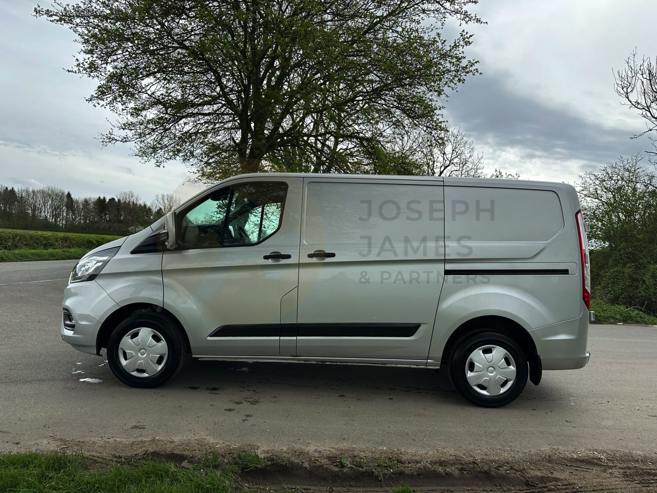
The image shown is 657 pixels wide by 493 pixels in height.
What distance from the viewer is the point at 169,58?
1329cm

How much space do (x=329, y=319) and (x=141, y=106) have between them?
1207 cm

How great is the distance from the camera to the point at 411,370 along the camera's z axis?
19.0ft

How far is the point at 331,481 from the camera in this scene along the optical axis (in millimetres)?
3047

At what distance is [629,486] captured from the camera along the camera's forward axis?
311cm

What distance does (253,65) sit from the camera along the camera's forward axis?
500 inches

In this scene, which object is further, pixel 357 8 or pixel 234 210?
pixel 357 8

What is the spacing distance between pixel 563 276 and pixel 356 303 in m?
1.90

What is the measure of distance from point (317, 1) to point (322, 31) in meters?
0.84

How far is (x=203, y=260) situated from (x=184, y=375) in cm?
141

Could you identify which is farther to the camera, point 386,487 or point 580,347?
point 580,347

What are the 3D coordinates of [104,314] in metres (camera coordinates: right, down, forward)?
(-2.13, 0.64, 4.59)

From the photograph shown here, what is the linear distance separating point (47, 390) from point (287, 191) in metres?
2.93

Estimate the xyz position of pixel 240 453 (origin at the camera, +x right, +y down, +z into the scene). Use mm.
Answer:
(-583, 1367, 3182)

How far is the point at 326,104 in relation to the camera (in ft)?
41.9

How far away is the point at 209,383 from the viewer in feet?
16.1

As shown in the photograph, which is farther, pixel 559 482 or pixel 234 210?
pixel 234 210

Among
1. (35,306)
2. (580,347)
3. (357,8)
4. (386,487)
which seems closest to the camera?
(386,487)

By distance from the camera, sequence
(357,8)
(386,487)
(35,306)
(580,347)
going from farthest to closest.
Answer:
(357,8)
(35,306)
(580,347)
(386,487)

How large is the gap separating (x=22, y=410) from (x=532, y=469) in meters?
3.97

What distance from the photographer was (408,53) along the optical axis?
13.5 meters

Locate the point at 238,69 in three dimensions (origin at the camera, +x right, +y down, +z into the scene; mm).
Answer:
(-2395, -4712, 12859)

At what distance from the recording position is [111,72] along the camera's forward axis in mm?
13727
